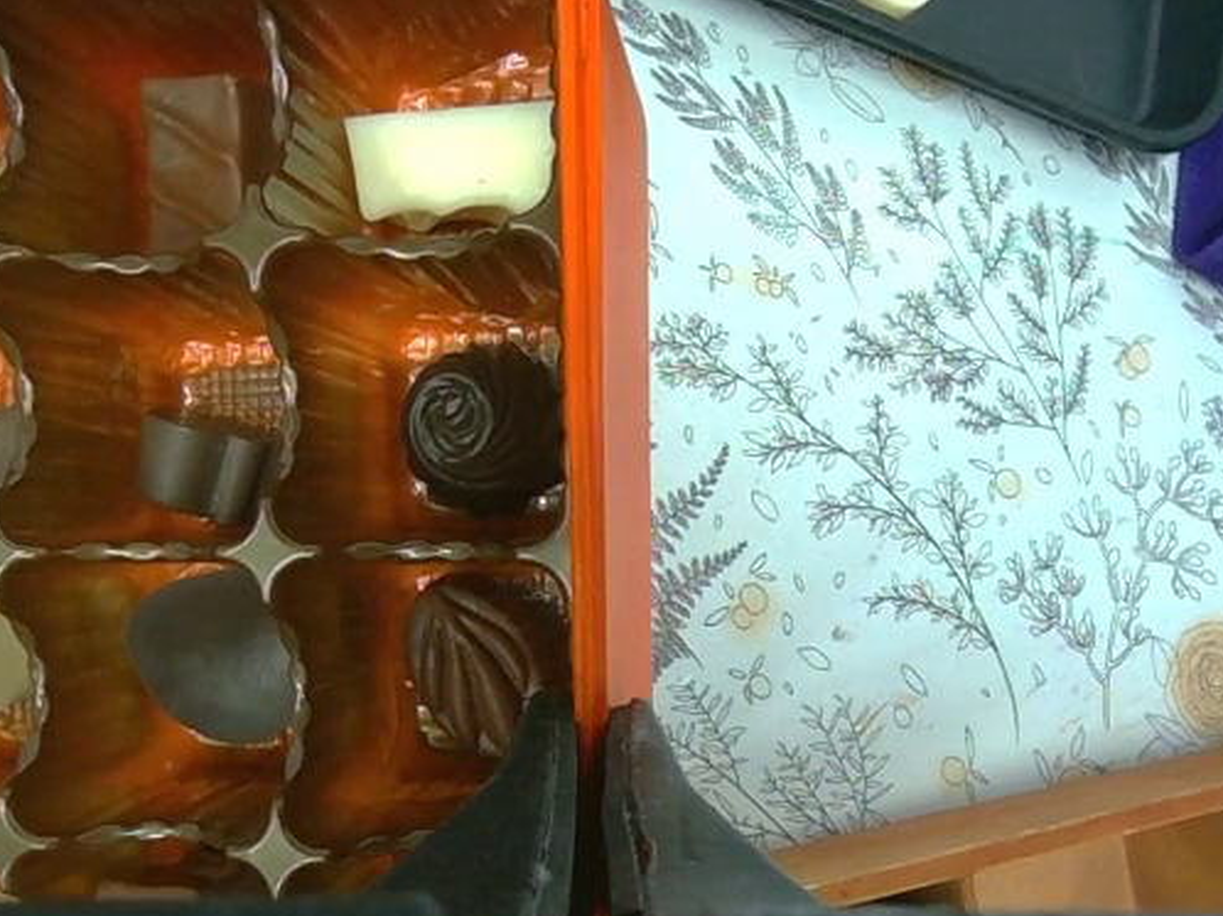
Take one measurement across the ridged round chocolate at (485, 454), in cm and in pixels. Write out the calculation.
True span: about 2.8 cm
Opposite edges: (478, 346), (489, 515)
Apparent span = sqrt((489 - 478)^2 + (515 - 346)^2) = 169 px
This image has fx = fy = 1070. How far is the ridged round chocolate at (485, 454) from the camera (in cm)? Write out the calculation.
Distance from the camera = focal length * true span / apparent span = 1070 * 2.8 / 169 = 17.7 cm
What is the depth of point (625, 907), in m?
0.078
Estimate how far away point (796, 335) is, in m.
0.313
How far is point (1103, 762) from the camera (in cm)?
32.5
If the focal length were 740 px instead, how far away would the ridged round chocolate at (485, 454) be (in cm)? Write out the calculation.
Distance from the camera = focal length * true span / apparent span = 740 * 2.8 / 169 = 12.3 cm
